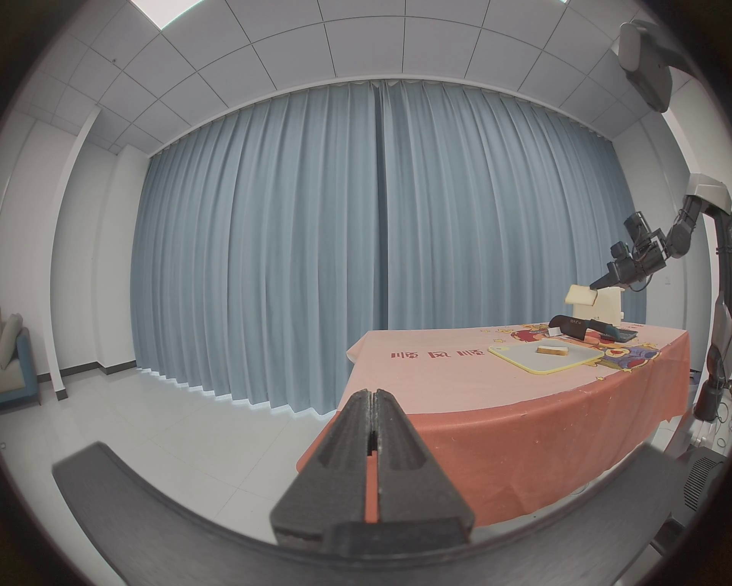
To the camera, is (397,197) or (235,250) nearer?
(397,197)

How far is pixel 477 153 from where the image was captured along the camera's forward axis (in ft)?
3.956

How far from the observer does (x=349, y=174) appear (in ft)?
4.189

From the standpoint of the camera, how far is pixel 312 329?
50.30 inches

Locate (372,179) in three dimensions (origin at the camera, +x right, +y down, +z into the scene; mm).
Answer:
(50, -775, 1247)

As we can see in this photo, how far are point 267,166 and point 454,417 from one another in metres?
1.896

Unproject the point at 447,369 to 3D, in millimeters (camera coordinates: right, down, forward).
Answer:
(161, 152, 356)

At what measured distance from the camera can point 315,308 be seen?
1.273m

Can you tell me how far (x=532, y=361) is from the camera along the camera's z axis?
1.062ft

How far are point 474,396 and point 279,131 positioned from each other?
209.4 cm

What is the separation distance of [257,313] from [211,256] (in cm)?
64.6

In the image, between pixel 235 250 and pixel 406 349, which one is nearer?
pixel 406 349

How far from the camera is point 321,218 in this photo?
1.288 m

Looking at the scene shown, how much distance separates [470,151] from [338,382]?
6.436 feet

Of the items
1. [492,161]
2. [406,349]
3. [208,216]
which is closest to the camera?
[406,349]

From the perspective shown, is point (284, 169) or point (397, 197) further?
point (284, 169)

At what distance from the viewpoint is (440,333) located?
0.683 metres

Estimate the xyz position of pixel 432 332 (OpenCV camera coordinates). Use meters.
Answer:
(0.251, 0.152, 0.713)

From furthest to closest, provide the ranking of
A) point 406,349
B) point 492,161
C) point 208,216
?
point 208,216, point 492,161, point 406,349

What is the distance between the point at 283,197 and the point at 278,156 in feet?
1.310

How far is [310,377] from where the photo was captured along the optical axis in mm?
1278

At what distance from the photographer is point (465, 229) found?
1.209m

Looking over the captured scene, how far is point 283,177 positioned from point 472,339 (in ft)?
5.291
